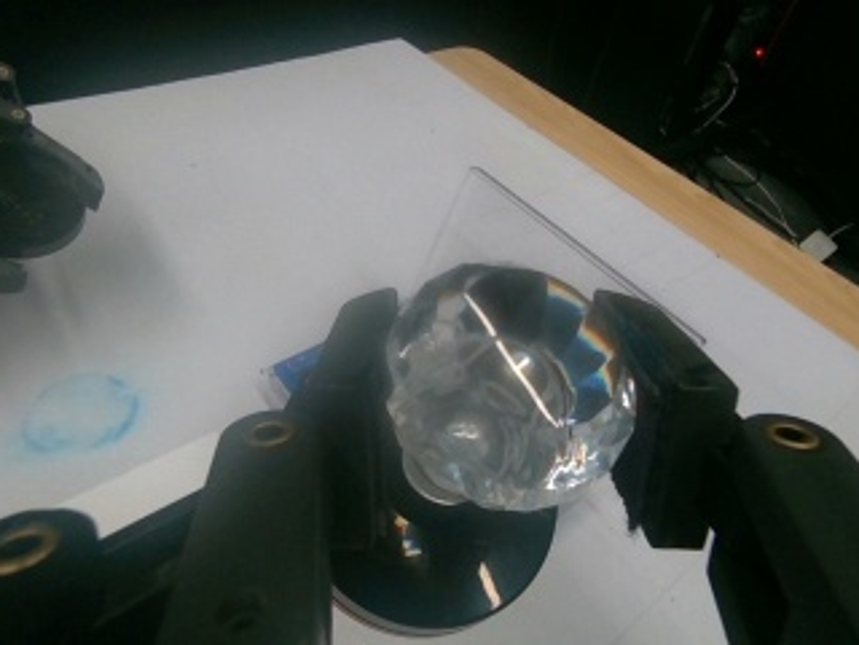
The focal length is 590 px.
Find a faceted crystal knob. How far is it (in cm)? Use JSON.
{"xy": [514, 382], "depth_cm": 8.1}
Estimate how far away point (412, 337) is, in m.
0.086
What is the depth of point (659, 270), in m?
0.394
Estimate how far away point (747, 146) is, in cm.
183.0
